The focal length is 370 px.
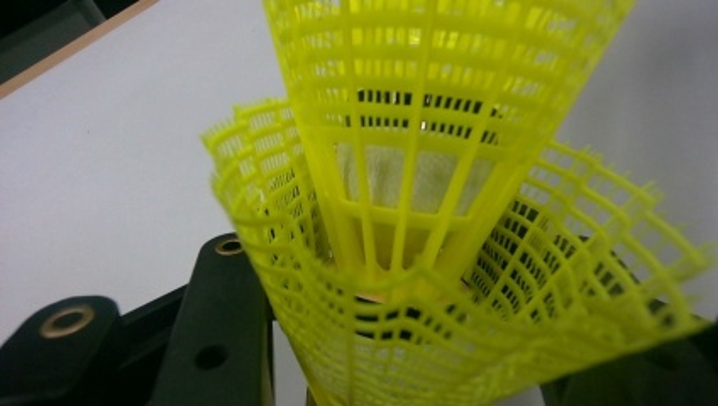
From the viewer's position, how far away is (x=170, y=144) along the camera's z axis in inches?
8.66

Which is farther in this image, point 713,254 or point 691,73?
point 691,73

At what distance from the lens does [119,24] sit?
392 millimetres

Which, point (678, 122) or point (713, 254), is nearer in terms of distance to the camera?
point (713, 254)

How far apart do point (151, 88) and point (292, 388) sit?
9.86 inches

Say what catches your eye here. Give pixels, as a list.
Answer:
- inner skirt (424, 110)

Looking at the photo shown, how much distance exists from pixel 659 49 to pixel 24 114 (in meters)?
0.427

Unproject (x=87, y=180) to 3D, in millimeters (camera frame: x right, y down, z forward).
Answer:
(-158, -13, 212)

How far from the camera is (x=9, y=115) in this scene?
282 millimetres

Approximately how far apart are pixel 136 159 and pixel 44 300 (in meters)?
0.088

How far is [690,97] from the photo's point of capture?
172 millimetres

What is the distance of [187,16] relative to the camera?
355mm

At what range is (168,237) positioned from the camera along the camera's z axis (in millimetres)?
172

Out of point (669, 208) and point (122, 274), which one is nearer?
point (669, 208)

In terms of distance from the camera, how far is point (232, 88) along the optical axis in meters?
0.250

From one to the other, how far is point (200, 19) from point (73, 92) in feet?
0.413

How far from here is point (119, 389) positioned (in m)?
0.060

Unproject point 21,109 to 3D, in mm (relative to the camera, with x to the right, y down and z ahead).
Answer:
(-265, -74, 286)
